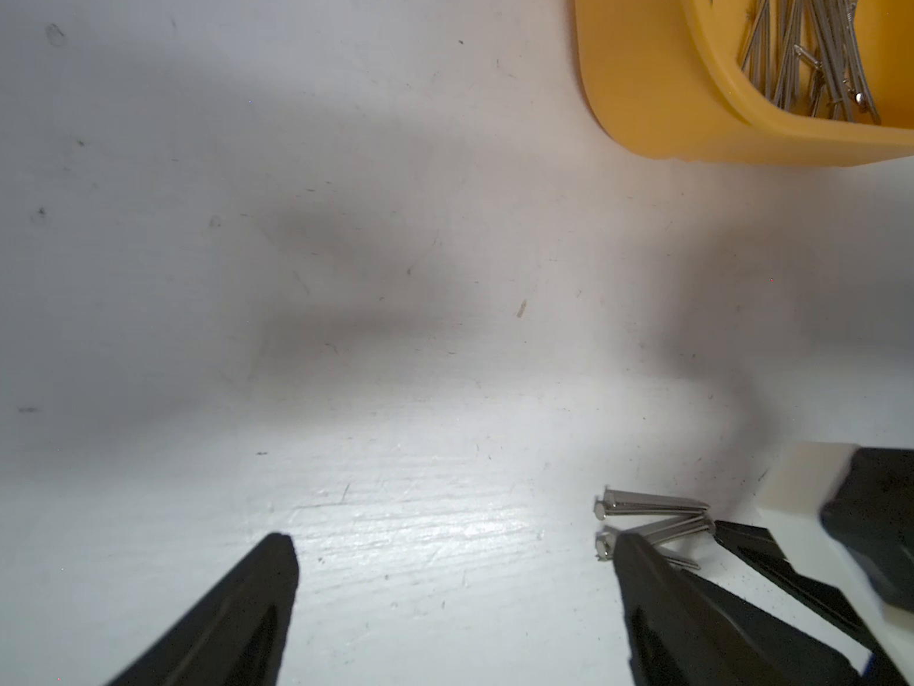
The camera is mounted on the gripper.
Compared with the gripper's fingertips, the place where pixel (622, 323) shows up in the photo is higher.
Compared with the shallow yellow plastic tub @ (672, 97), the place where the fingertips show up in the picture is lower.
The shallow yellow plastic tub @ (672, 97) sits 15.0cm from the gripper's fingertips.
